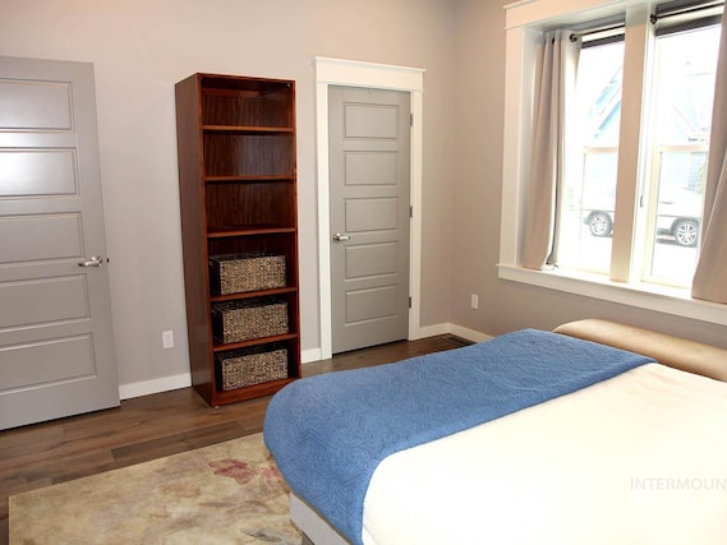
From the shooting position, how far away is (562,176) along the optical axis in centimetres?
403

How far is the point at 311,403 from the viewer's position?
202cm

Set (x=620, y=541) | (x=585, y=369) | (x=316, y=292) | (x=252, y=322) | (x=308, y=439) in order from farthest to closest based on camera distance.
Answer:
1. (x=316, y=292)
2. (x=252, y=322)
3. (x=585, y=369)
4. (x=308, y=439)
5. (x=620, y=541)

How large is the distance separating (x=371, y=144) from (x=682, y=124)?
2.15 m

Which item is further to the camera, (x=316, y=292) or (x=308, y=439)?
(x=316, y=292)

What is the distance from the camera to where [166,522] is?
2.38 m

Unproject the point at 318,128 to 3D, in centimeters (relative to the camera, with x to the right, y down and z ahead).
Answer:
(-33, -108, 416)

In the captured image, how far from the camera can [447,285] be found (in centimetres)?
507

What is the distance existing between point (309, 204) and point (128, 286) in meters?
1.42

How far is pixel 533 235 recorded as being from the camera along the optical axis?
13.9 feet

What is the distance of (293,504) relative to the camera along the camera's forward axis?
2.14m

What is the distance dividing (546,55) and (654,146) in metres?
1.03

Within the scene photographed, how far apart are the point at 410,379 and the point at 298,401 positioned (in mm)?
455

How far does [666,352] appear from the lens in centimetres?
301

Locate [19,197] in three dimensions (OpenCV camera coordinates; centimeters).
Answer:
(-191, -42, 307)

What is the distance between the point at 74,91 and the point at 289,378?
223 cm

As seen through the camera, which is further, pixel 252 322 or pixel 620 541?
pixel 252 322

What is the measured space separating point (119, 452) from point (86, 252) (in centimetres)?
118

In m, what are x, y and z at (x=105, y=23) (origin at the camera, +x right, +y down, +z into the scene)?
(-1.54, -1.49, 3.31)

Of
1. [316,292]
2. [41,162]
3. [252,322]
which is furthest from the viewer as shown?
[316,292]

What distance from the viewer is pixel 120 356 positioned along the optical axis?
3.62 meters

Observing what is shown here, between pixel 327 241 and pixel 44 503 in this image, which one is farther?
pixel 327 241

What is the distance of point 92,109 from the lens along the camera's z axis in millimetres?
3186
